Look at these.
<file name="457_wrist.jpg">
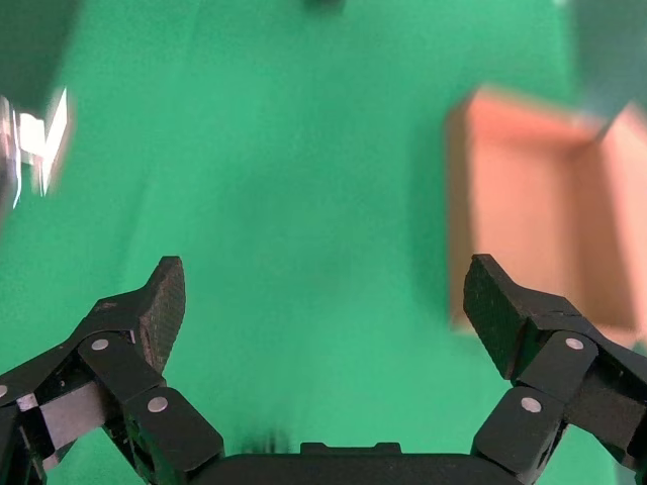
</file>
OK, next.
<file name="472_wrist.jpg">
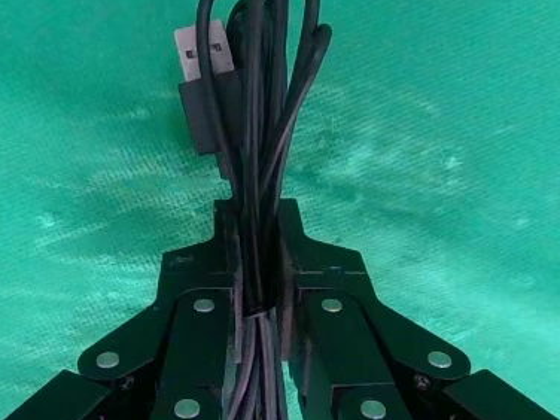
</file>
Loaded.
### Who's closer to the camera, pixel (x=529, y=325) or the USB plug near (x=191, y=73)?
USB plug near (x=191, y=73)

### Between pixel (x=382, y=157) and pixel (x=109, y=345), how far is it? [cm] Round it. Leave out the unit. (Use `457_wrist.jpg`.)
36

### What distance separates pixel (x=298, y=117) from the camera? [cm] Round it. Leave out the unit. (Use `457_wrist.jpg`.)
41

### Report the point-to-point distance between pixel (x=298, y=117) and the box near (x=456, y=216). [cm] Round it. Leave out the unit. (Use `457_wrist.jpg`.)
18

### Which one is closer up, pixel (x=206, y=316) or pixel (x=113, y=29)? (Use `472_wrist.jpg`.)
pixel (x=206, y=316)

